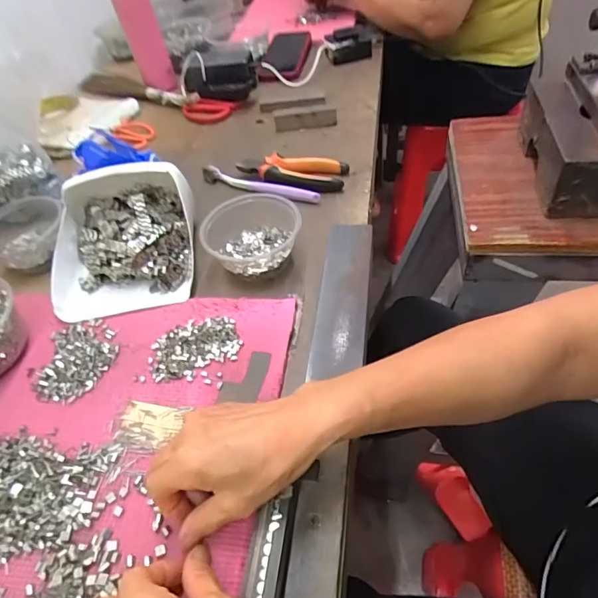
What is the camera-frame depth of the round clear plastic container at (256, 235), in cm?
49.2
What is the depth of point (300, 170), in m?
0.580
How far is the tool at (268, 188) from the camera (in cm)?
59.1
